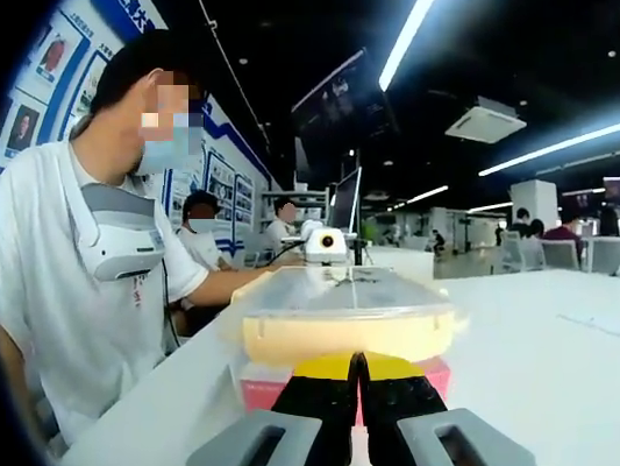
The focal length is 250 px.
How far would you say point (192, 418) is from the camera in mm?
135

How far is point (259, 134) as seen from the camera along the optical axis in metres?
4.255

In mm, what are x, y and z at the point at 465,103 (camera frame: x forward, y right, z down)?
(2526, 2030, -1836)

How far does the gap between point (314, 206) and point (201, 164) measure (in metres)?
3.098

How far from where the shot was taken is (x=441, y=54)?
5.976 ft

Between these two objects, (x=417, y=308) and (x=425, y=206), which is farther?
(x=425, y=206)

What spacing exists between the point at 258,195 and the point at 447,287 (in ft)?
16.148

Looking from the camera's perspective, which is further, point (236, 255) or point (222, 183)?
point (236, 255)

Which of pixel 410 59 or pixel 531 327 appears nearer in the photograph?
pixel 531 327

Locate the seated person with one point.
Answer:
(58,274)

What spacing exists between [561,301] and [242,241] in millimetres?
4244

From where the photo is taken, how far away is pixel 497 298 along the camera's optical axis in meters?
0.418

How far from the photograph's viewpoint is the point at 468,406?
13.0 centimetres

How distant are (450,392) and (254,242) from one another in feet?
15.784

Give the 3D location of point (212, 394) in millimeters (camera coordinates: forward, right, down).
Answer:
(174, -95, 140)

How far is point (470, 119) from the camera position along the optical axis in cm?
264.7

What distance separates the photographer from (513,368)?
159mm

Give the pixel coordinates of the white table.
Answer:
(564, 355)

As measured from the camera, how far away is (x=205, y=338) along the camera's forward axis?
29.9 centimetres
